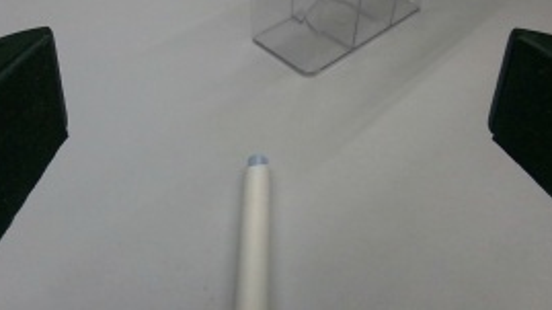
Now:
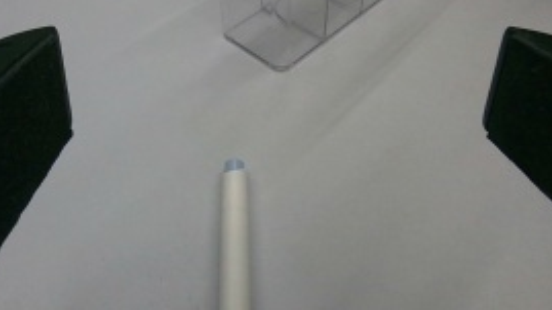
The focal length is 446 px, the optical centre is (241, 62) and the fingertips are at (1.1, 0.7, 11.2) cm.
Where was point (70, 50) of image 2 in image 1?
[85, 49]
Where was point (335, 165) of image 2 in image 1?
[360, 169]
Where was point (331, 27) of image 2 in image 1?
[360, 38]
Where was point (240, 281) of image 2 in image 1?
[260, 273]
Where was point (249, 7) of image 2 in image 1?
[279, 14]
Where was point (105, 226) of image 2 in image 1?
[120, 217]
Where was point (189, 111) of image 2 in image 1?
[214, 110]
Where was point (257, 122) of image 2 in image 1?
[282, 123]
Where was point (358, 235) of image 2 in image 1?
[381, 238]
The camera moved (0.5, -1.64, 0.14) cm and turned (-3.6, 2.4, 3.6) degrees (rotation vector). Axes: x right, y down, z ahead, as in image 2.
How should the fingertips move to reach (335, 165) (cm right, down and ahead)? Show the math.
Match in image 1: (360, 169)
Lens distortion: small
Corrected for the turn = (360, 169) rotated by (3.6, -2.4, -3.6) degrees = (344, 132)
Disparity in y = 132 - 165 = -33 px
Pixels from centre = 132 - 62 = 70 px
Depth = (focal length × move down - pixels from centre × move ahead) / disparity = (446 × (-1.64) - 70 × 0.14) / (-33) = (-731.44 - 9.8) / (-33) = -741.24 / (-33) = 22.5 cm
Right of the camera = (x - centre x) × depth / focal length = (335 - 241) × 22.5 / 446 = 4.7 cm
Down from the camera = (y - centre y) × depth / focal length = (165 - 62) × 22.5 / 446 = 5.2 cm
Offset = (right, down, depth) - fingertips = (4.7, 5.2, 22.5) - (1.1, 0.7, 11.2) = (3.6, 4.5, 11.3) cm
Between the fingers? no
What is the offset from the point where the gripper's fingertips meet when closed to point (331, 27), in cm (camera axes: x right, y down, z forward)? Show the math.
Match in image 1: (360, 38)
Lens distortion: small
Corrected for the turn = (360, 38) rotated by (3.6, -2.4, -3.6) degrees = (338, 3)
Disparity in y = 3 - 27 = -24 px
Pixels from centre = 3 - 62 = -59 px
Depth = (focal length × move down - pixels from centre × move ahead) / disparity = (446 × (-1.64) - (-59) × 0.14) / (-24) = (-731.44 - (-8.26)) / (-24) = -723.18 / (-24) = 30.1 cm
Right of the camera = (x - centre x) × depth / focal length = (331 - 241) × 30.1 / 446 = 6.1 cm
Down from the camera = (y - centre y) × depth / focal length = (27 - 62) × 30.1 / 446 = -2.4 cm
Offset = (right, down, depth) - fingertips = (6.1, -2.4, 30.1) - (1.1, 0.7, 11.2) = (5.0, -3.1, 18.9) cm
Between the fingers? no
